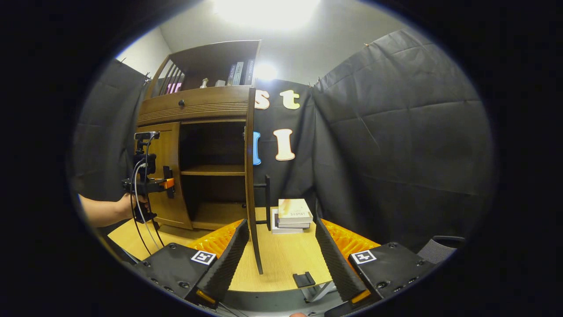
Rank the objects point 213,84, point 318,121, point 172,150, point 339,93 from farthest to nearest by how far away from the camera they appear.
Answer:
point 318,121 > point 339,93 > point 213,84 > point 172,150

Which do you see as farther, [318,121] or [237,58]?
[318,121]

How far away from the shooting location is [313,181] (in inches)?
49.06

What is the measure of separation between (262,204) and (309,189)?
45.8 cm

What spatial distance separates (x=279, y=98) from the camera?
4.270 feet

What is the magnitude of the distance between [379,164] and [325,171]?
1.750 feet

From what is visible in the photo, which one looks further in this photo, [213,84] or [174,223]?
[213,84]

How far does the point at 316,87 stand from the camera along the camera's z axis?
4.035 ft

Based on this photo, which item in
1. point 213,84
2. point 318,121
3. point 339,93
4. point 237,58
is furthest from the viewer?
point 318,121

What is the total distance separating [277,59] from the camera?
1.245 m

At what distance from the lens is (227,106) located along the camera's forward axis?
0.457 meters

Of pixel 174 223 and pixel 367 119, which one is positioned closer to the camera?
pixel 174 223

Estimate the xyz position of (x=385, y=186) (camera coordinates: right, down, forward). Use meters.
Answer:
(0.474, 0.131, 0.516)

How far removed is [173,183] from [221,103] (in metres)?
0.397

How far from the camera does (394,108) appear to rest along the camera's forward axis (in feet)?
1.402

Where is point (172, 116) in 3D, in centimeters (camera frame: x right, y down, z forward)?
(-43.8, -20.2, 40.7)

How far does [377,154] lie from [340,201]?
1.557 ft

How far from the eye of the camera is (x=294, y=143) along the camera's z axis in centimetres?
128.6

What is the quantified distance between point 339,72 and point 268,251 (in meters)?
1.337

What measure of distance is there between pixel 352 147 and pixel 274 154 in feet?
2.267

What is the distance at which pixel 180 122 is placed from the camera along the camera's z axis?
429 mm

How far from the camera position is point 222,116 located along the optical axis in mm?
461

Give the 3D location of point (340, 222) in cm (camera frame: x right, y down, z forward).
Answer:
(39.7, 47.1, 83.6)
